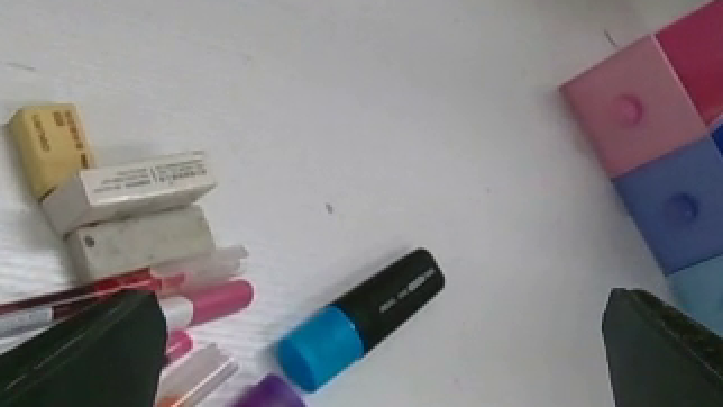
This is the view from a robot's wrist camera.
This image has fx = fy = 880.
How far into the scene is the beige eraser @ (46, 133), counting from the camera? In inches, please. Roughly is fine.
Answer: 13 inches
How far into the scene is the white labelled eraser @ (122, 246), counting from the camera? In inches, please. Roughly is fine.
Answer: 13 inches
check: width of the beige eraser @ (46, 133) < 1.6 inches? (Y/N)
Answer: Y
